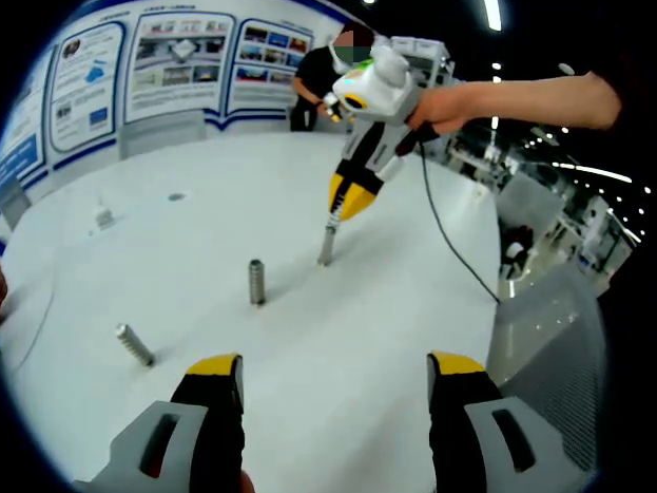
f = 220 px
* **depth to the spot at (272, 128):** 2265 millimetres.
* **the spot at (330, 367) depth from viewpoint:** 189 millimetres.
* **depth separation the spot at (426, 285) to the spot at (156, 163):** 237 millimetres.
* **the spot at (374, 160) distance from viewpoint:** 227 millimetres.
* **the spot at (491, 279) observed depth:** 360 millimetres.
* **the spot at (265, 219) camera distance:** 374 millimetres.
